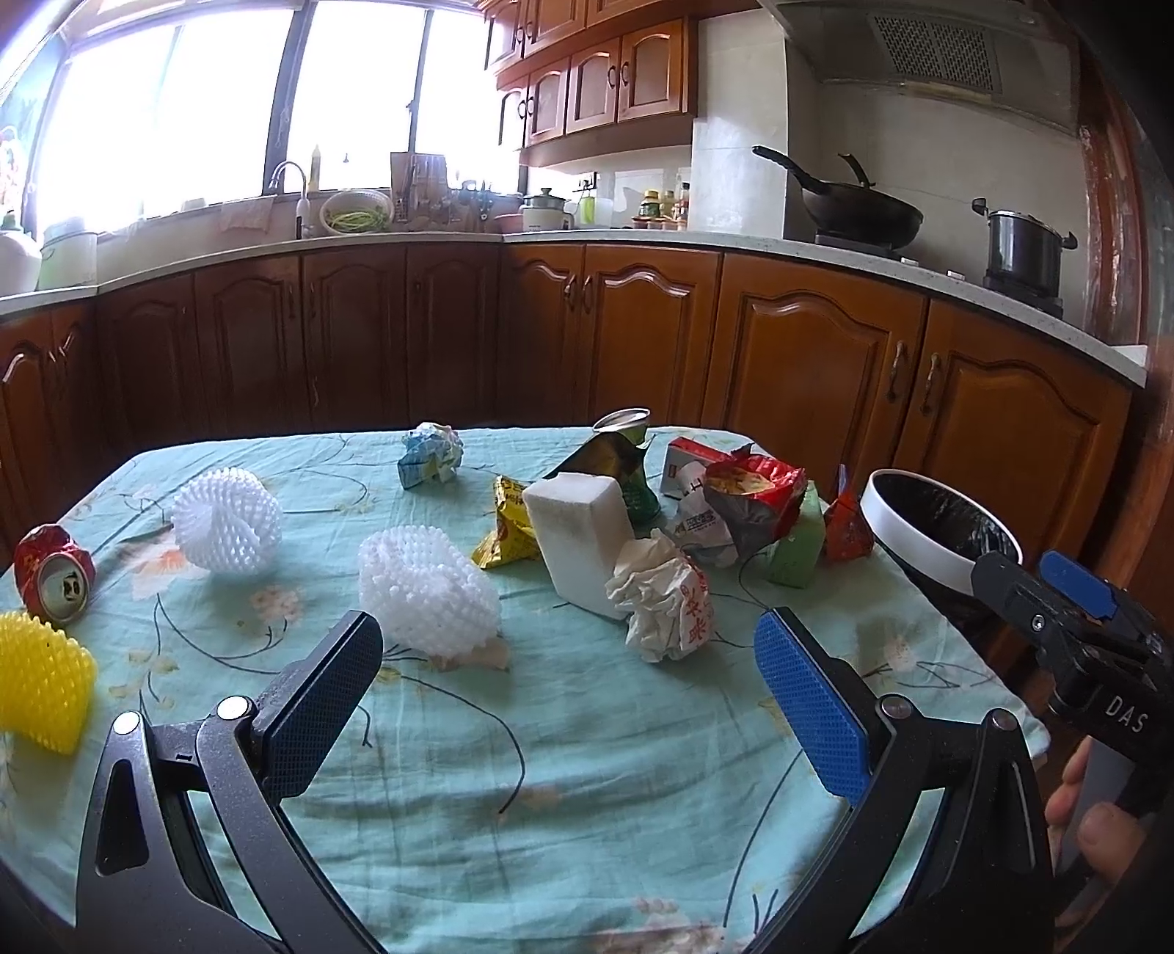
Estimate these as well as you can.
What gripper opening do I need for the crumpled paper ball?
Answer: 4.3cm
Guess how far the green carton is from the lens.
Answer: 27.5cm
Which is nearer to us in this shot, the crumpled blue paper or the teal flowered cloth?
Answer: The teal flowered cloth
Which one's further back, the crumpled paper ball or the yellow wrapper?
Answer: The yellow wrapper
